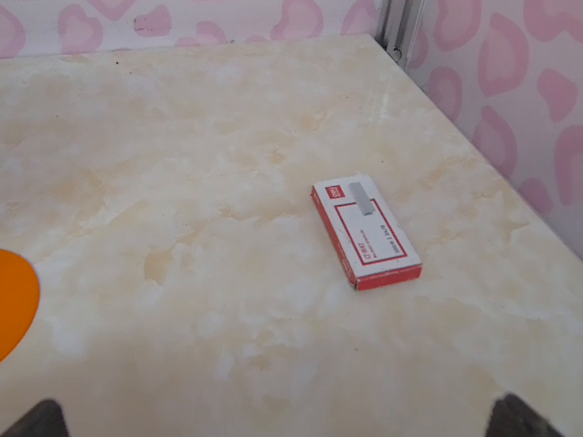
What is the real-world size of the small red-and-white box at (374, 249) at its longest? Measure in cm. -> about 7.0 centimetres
